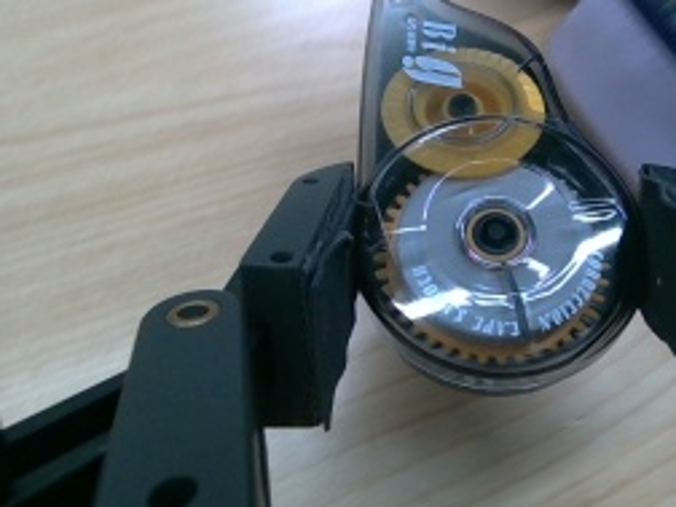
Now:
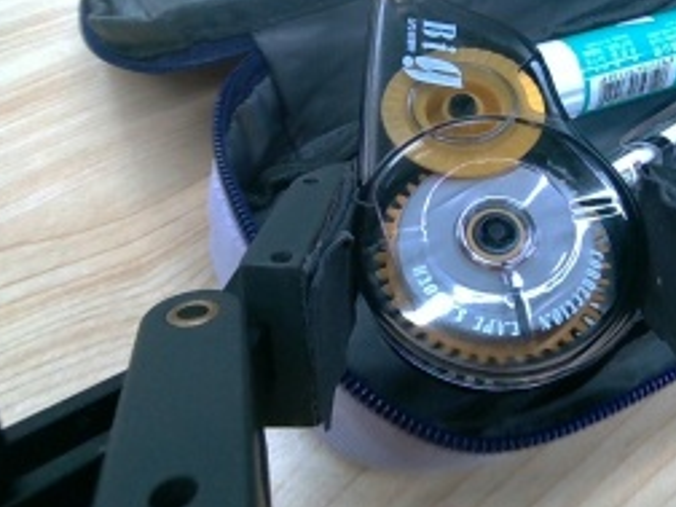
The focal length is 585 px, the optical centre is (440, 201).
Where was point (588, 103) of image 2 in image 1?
out of view
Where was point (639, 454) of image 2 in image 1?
out of view
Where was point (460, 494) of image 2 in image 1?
out of view
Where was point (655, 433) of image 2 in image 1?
out of view
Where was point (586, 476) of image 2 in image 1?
out of view
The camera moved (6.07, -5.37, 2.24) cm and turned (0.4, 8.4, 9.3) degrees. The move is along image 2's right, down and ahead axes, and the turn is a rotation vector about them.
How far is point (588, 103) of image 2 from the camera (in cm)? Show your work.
Match in image 1: out of view, so can't triangulate
Estimated depth ≈ 17.6 cm
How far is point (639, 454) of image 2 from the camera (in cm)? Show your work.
Match in image 1: out of view, so can't triangulate
Estimated depth ≈ 14.5 cm
